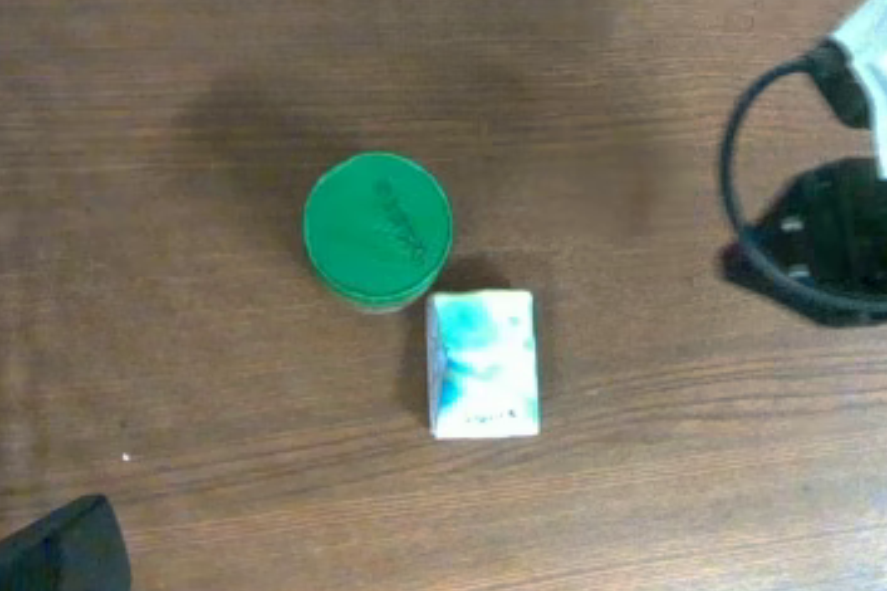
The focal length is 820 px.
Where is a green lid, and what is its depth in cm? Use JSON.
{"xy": [378, 222], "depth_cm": 36.3}
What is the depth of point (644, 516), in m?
0.449
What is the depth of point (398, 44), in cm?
46.3
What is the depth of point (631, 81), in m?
0.489
